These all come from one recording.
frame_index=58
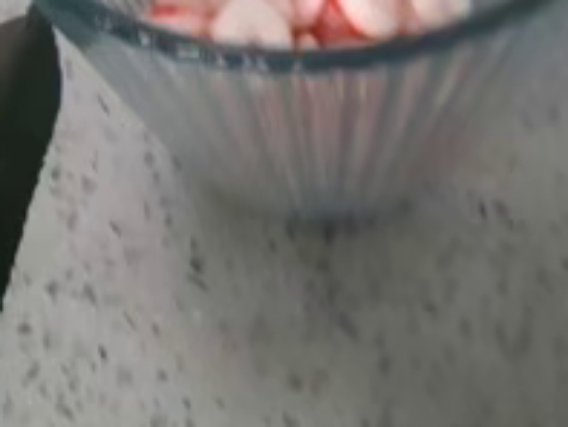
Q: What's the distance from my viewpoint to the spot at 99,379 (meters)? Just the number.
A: 0.184
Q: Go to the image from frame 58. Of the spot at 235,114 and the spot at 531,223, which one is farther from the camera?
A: spot at 531,223
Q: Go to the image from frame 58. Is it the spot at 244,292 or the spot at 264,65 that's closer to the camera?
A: spot at 264,65
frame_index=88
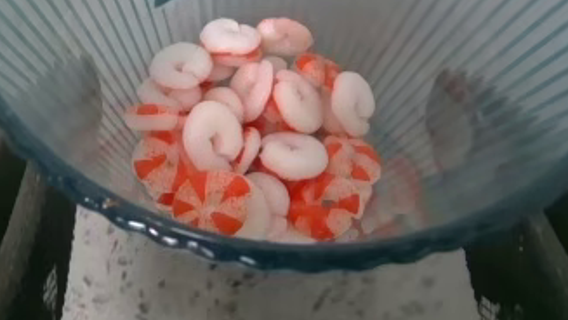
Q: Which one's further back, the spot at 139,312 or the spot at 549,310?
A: spot at 139,312
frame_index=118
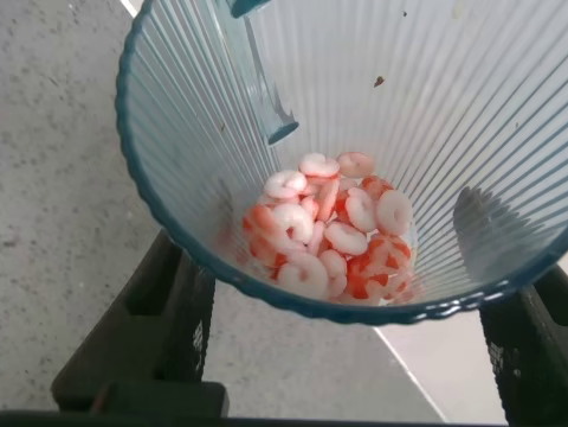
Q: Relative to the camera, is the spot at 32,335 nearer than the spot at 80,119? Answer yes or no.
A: yes
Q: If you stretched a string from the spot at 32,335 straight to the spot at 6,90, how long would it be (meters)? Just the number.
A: 0.141
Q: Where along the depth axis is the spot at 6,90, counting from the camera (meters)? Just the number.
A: 0.234
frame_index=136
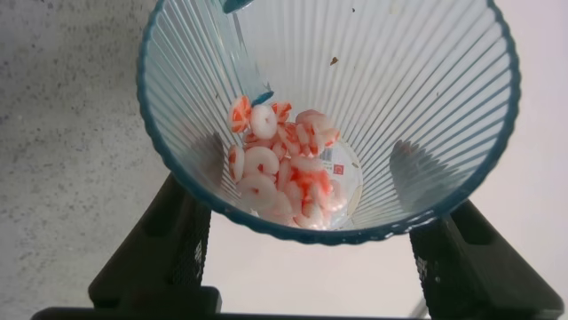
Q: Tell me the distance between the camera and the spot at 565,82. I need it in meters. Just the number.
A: 0.306
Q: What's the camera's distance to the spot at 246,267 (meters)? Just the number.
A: 0.479
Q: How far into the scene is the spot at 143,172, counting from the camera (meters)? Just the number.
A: 0.344
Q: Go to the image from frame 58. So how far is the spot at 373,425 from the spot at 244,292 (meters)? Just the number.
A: 0.035
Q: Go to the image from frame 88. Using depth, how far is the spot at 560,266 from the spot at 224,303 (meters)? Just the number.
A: 0.097
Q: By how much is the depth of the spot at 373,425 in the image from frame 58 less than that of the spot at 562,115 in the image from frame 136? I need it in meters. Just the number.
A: 0.133
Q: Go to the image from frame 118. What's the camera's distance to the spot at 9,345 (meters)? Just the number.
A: 0.213
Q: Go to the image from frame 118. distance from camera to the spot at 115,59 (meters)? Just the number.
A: 0.289
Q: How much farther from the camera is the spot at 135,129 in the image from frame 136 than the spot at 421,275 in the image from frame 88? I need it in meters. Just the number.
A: 0.140
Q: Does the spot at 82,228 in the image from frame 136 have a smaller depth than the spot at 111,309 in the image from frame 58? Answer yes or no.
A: no
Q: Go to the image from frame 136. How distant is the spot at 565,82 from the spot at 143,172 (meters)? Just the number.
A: 0.480
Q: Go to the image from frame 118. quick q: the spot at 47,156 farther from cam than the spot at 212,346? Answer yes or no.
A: no
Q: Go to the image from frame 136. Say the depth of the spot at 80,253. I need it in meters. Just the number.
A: 0.288
